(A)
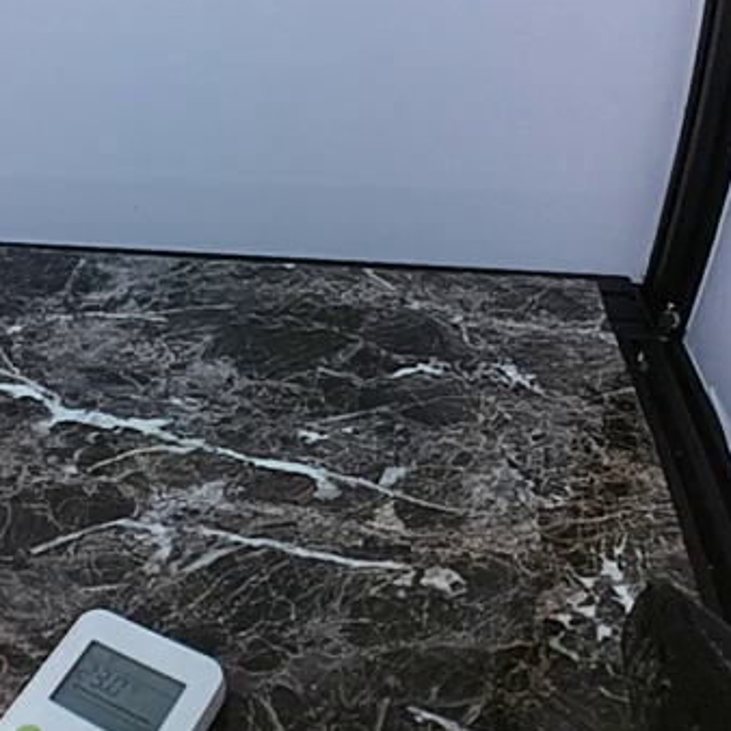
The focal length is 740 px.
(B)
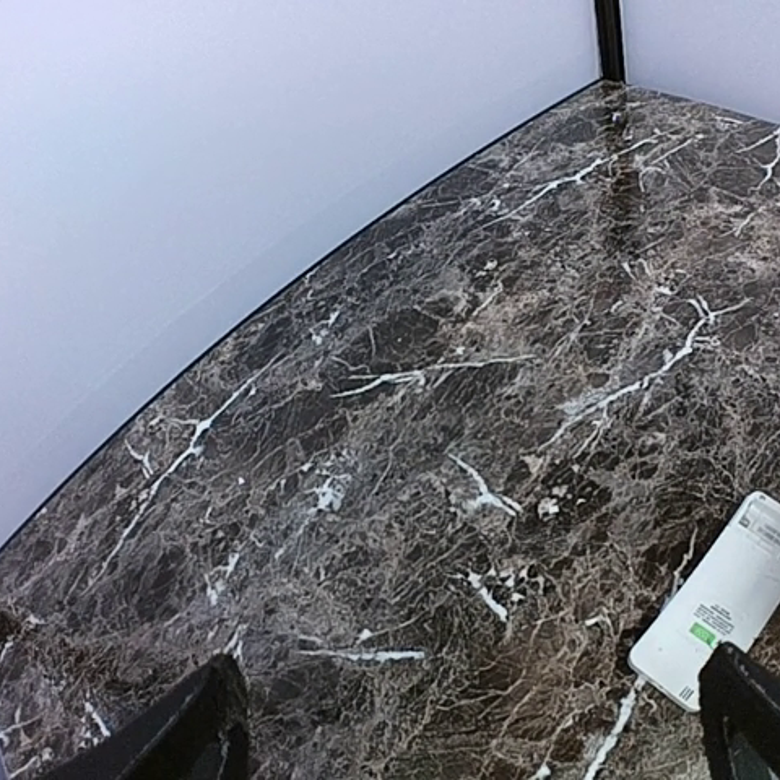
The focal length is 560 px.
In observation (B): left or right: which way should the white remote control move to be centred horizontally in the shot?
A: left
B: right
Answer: A
